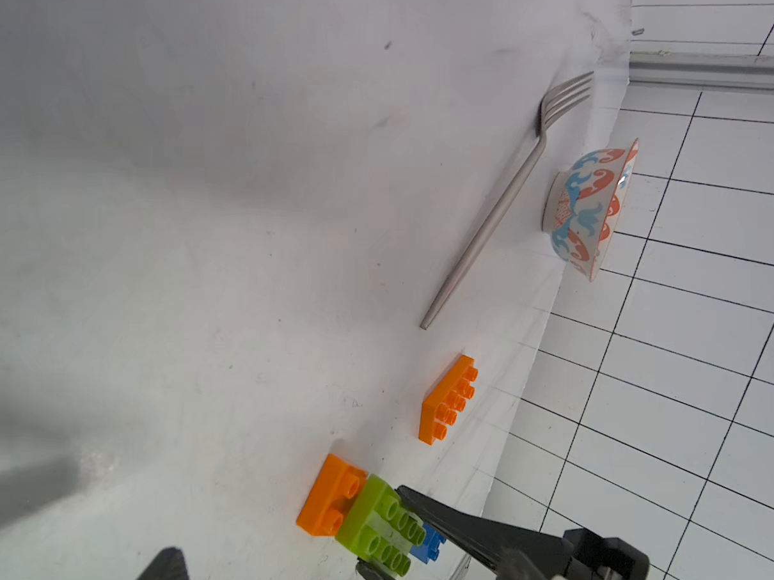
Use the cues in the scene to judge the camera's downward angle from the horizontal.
26°
